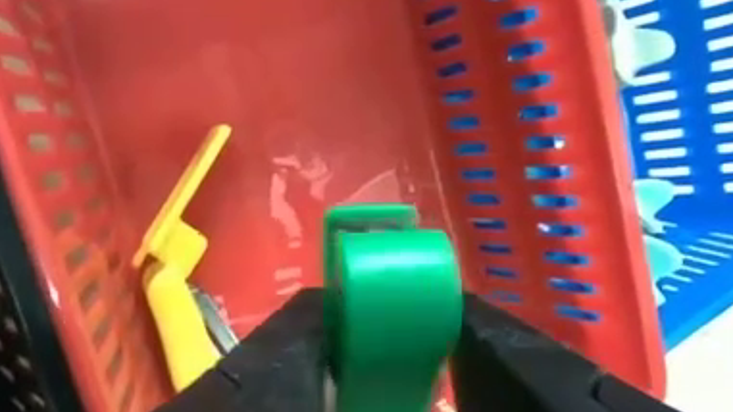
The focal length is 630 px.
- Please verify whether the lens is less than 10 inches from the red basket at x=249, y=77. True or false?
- true
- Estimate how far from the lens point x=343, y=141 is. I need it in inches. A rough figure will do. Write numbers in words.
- seven inches
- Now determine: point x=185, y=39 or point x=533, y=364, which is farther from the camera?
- point x=185, y=39
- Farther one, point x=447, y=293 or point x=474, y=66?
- point x=474, y=66
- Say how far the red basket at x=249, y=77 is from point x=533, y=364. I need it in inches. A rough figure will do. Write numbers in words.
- four inches
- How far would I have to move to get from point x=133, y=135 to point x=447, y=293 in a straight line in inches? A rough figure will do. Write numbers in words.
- four inches
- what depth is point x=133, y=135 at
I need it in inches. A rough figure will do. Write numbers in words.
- six inches
